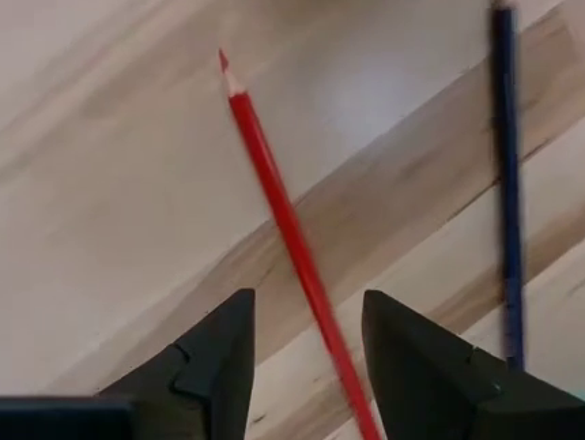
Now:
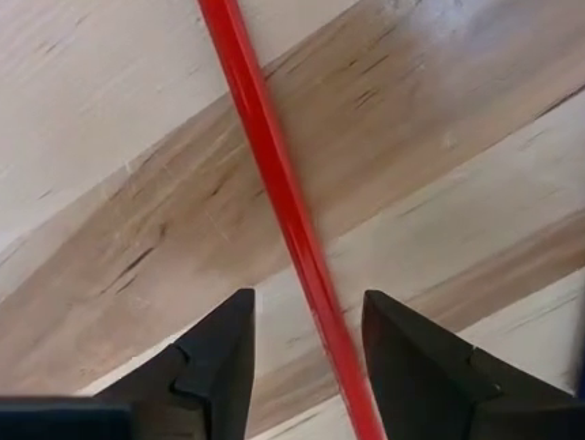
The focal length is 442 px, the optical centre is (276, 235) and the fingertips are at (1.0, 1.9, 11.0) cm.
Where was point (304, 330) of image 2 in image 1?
[324, 370]
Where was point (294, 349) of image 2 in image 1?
[318, 384]
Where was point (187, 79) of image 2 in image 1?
[246, 212]
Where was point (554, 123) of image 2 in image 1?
[459, 222]
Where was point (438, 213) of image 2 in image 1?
[400, 282]
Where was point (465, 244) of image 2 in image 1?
[420, 300]
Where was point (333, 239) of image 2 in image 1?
[337, 305]
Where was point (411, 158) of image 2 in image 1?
[380, 250]
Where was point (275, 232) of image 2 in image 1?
[301, 301]
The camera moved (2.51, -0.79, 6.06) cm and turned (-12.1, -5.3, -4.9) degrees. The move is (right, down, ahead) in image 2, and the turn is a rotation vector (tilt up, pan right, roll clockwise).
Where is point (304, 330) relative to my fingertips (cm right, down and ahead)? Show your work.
Same point in image 1: (324, 370)
Lens distortion: small
With the camera's turn undone = (324, 370) rotated by (12.1, 5.3, 4.9) degrees = (356, 279)
Parallax in x = 356 - 304 = 52 px
Pixels from centre = 356 - 276 = 80 px
Depth = (focal length * move right - pixels from centre * move ahead) / parallax = (442 * 2.51 - 80 * 6.06) / 52 = (1109.42 - 484.8) / 52 = 624.62 / 52 = 12.0 cm
Right of the camera = (x - centre x) * depth / focal length = (304 - 276) * 12.0 / 442 = 0.8 cm
Down from the camera = (y - centre y) * depth / focal length = (330 - 235) * 12.0 / 442 = 2.6 cm
From the fingertips = (right, down, depth) - fingertips = (0.8, 2.6, 12.0) - (1.0, 1.9, 11.0) = (-0.2, 0.7, 1.0) cm
If I closed now, would that point be between the fingertips? maybe
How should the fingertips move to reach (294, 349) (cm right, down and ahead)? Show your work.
Same point in image 1: (318, 384)
Lens distortion: small
With the camera's turn undone = (318, 384) rotated by (12.1, 5.3, 4.9) degrees = (348, 291)
Parallax in y = 291 - 349 = -58 px
Pixels from centre = 291 - 235 = 56 px
Depth = (focal length * move down - pixels from centre * move ahead) / parallax = (442 * (-0.79) - 56 * 6.06) / (-58) = (-349.18 - 339.36) / (-58) = -688.54 / (-58) = 11.9 cm
Right of the camera = (x - centre x) * depth / focal length = (294 - 276) * 11.9 / 442 = 0.5 cm
Down from the camera = (y - centre y) * depth / focal length = (349 - 235) * 11.9 / 442 = 3.1 cm
From the fingertips = (right, down, depth) - fingertips = (0.5, 3.1, 11.9) - (1.0, 1.9, 11.0) = (-0.5, 1.2, 0.9) cm
If I closed now, would that point be between the fingertips? maybe
